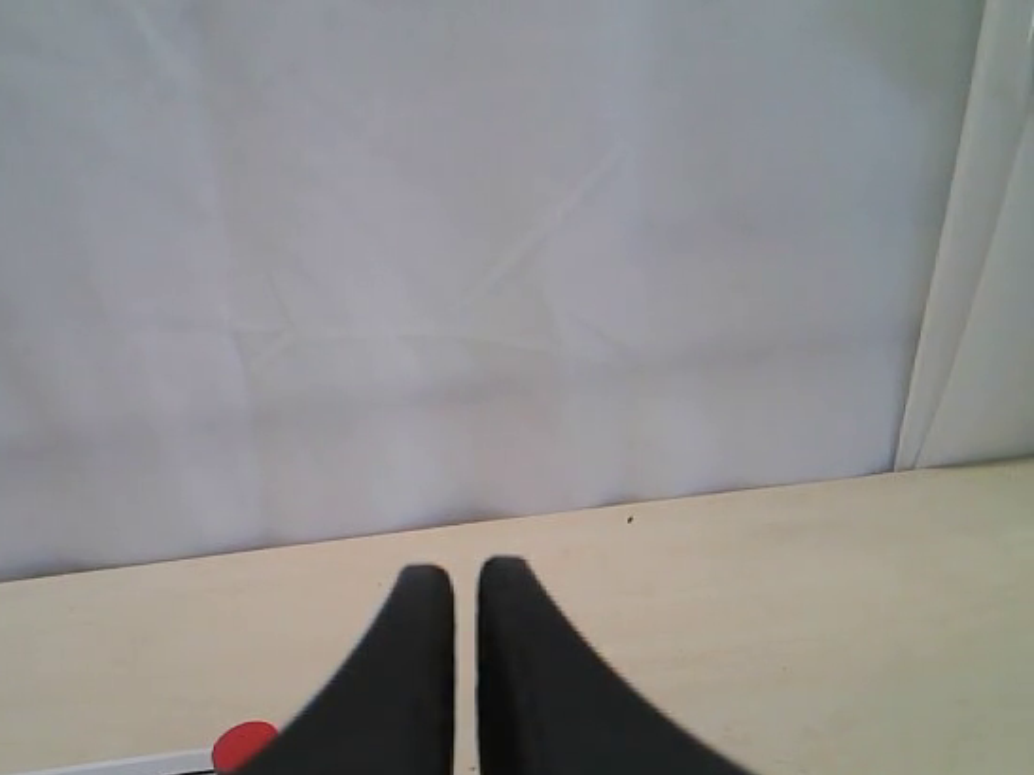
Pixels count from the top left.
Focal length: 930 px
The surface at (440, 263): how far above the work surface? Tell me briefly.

Its height is 8.2 inches.

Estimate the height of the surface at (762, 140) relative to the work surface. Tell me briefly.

It's 10.1 inches up.

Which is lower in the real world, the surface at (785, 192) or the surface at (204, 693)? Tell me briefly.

The surface at (204, 693) is lower.

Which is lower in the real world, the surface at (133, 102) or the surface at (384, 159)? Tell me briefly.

It's the surface at (384, 159).

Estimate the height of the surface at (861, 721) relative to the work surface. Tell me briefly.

Its height is 0.0 inches.

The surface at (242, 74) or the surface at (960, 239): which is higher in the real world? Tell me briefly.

The surface at (242, 74) is higher.

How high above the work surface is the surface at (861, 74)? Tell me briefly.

It's 11.3 inches up.

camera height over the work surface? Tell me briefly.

The camera is at 15.3 inches.

